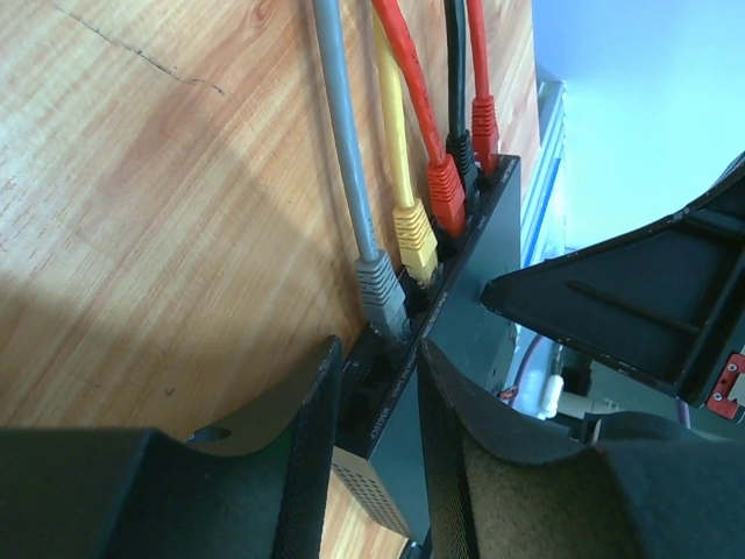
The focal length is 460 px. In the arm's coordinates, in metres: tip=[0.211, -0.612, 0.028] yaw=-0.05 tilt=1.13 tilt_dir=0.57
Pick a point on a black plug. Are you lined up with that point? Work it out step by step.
Black plug: at (462, 153)
Where the gripper would land, going straight down: (341, 336)
Gap right in the image: about 0.059 m
Gap up in the image: about 0.059 m
Image right, in the arm's axes = (cos(yaw), sin(yaw)) = (cos(-0.05), sin(-0.05)) = (0.999, -0.050)
Image up, in the arm's axes = (-sin(yaw), cos(yaw)) = (0.050, 0.999)
Move = gap right * image right + gap up * image up = 0.059 * (0.999, -0.050) + 0.059 * (0.050, 0.999) = (0.062, 0.056) m
Target = tip + move = (0.211, -0.612) + (0.062, 0.056) = (0.273, -0.556) m
Distance to move = sqrt(0.062^2 + 0.056^2) = 0.084 m
Lined up (within 0.02 m)? 0.084 >= 0.02, so no
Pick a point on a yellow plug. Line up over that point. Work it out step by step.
Yellow plug: at (413, 239)
Where the gripper would land, going straight down: (341, 336)
Gap right in the image: about 0.022 m
Gap up in the image: about 0.031 m
Image right, in the arm's axes = (cos(yaw), sin(yaw)) = (cos(-0.05), sin(-0.05)) = (0.999, -0.050)
Image up, in the arm's axes = (-sin(yaw), cos(yaw)) = (0.050, 0.999)
Move = gap right * image right + gap up * image up = 0.022 * (0.999, -0.050) + 0.031 * (0.050, 0.999) = (0.024, 0.030) m
Target = tip + move = (0.211, -0.612) + (0.024, 0.030) = (0.235, -0.582) m
Distance to move = sqrt(0.024^2 + 0.030^2) = 0.038 m
Already lined up (within 0.02 m)? 0.038 >= 0.02, so no
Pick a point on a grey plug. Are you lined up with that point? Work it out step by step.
Grey plug: at (381, 292)
Where the gripper would land, going straight down: (341, 336)
Gap right in the image: about -0.001 m
Gap up in the image: about 0.019 m
Image right, in the arm's axes = (cos(yaw), sin(yaw)) = (cos(-0.05), sin(-0.05)) = (0.999, -0.050)
Image up, in the arm's axes = (-sin(yaw), cos(yaw)) = (0.050, 0.999)
Move = gap right * image right + gap up * image up = -0.001 * (0.999, -0.050) + 0.019 * (0.050, 0.999) = (0.000, 0.019) m
Target = tip + move = (0.211, -0.612) + (0.000, 0.019) = (0.211, -0.593) m
Distance to move = sqrt(0.000^2 + 0.019^2) = 0.019 m
Lined up (within 0.02 m)? 0.019 < 0.02, so yes
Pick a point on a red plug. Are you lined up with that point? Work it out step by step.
Red plug: at (445, 192)
Where the gripper would land, going straight down: (341, 336)
Gap right in the image: about 0.046 m
Gap up in the image: about 0.045 m
Image right, in the arm's axes = (cos(yaw), sin(yaw)) = (cos(-0.05), sin(-0.05)) = (0.999, -0.050)
Image up, in the arm's axes = (-sin(yaw), cos(yaw)) = (0.050, 0.999)
Move = gap right * image right + gap up * image up = 0.046 * (0.999, -0.050) + 0.045 * (0.050, 0.999) = (0.048, 0.043) m
Target = tip + move = (0.211, -0.612) + (0.048, 0.043) = (0.259, -0.569) m
Distance to move = sqrt(0.048^2 + 0.043^2) = 0.064 m
Lined up (within 0.02 m)? 0.064 >= 0.02, so no
